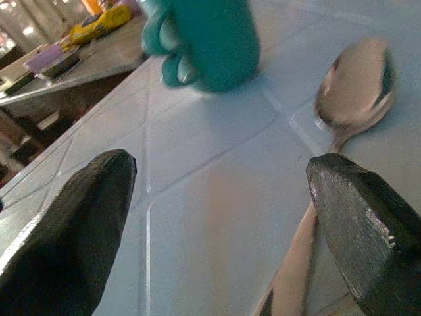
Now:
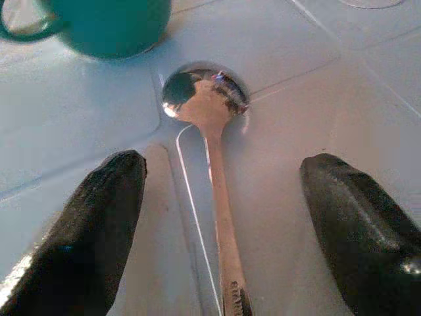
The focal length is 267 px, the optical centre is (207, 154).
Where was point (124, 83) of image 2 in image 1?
[230, 105]
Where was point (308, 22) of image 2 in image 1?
[358, 29]
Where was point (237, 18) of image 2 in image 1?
[299, 45]
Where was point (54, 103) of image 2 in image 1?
[188, 128]
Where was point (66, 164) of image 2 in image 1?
[207, 154]
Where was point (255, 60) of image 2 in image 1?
[321, 64]
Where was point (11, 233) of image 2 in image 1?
[186, 192]
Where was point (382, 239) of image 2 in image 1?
on the gripper
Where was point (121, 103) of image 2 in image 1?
[231, 115]
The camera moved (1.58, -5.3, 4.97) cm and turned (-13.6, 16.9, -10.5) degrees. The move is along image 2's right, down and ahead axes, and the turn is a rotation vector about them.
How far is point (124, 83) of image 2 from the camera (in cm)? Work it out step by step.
Same point in image 1: (230, 105)
Lens distortion: small
Corrected for the turn = (230, 105) rotated by (13.6, -16.9, 10.5) degrees = (165, 32)
Parallax in y = 32 - 83 = -51 px
Pixels from centre = 32 - 154 = -122 px
Depth = (focal length · move down - pixels from centre · move ahead) / parallax = (267 · (-5.3) - (-122) · 4.97) / (-51) = (-1415.1 - (-606.34)) / (-51) = -808.76 / (-51) = 15.9 cm
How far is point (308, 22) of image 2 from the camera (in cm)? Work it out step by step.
Same point in image 1: (358, 29)
Lens distortion: small
Corrected for the turn = (358, 29) rotated by (13.6, -16.9, 10.5) degrees = (304, -11)
Parallax in y = -11 - 22 = -33 px
Pixels from centre = -11 - 154 = -165 px
Depth = (focal length · move down - pixels from centre · move ahead) / parallax = (267 · (-5.3) - (-165) · 4.97) / (-33) = (-1415.1 - (-820.05)) / (-33) = -595.05 / (-33) = 18.0 cm
